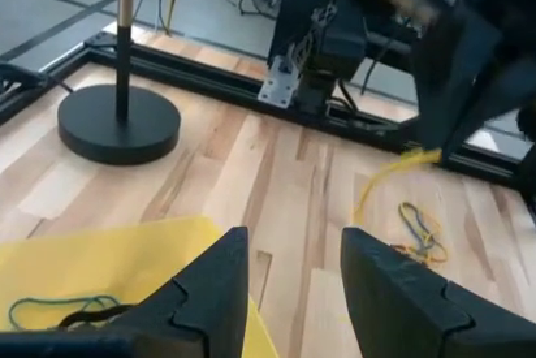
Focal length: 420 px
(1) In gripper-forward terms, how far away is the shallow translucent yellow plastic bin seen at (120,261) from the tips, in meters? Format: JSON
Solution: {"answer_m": 0.227}
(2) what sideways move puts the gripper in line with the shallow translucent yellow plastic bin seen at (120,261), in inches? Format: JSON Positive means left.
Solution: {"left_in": 5.3}
